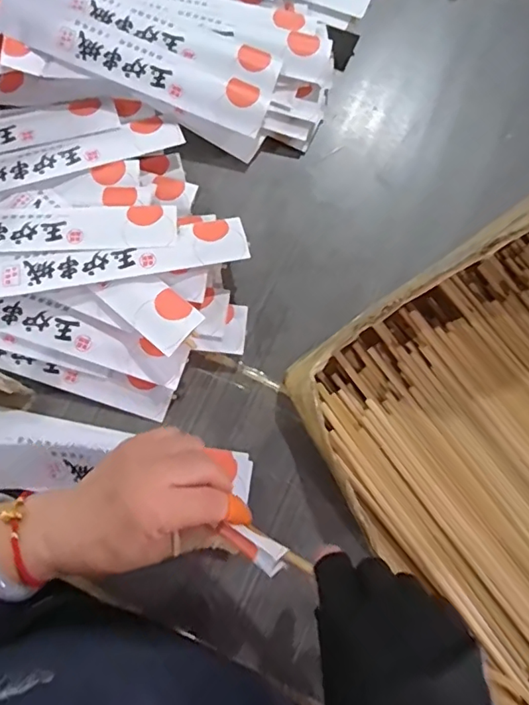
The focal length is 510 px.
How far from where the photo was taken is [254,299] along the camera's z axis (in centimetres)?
46.0

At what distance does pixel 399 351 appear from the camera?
41.2 cm

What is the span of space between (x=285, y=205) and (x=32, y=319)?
0.803ft

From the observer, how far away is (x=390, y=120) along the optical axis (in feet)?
1.621

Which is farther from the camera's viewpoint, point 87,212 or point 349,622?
point 87,212

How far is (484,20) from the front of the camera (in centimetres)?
50.8

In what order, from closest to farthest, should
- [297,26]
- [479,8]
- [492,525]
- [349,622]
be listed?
[349,622]
[492,525]
[297,26]
[479,8]

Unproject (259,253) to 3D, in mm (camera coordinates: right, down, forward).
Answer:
(-5, -95, 464)

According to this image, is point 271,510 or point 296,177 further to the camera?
point 296,177

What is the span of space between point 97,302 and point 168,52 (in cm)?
23.8

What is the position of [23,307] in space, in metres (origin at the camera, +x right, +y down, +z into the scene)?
(-0.200, -0.040, 0.416)

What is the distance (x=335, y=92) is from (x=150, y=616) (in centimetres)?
49.6

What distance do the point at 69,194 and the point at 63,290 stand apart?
0.090 m

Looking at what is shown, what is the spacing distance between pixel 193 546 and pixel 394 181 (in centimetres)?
36.2

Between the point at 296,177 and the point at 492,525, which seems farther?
the point at 296,177

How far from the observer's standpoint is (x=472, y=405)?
1.317ft

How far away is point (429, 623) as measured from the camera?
298 mm

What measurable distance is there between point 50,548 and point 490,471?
31.1cm

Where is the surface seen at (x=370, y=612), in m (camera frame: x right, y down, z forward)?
(0.059, 0.143, 0.310)

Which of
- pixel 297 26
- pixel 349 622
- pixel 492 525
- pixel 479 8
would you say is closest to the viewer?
pixel 349 622

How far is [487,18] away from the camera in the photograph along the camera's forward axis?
508 millimetres

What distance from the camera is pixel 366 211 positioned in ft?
1.540

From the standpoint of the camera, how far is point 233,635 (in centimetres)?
41.8
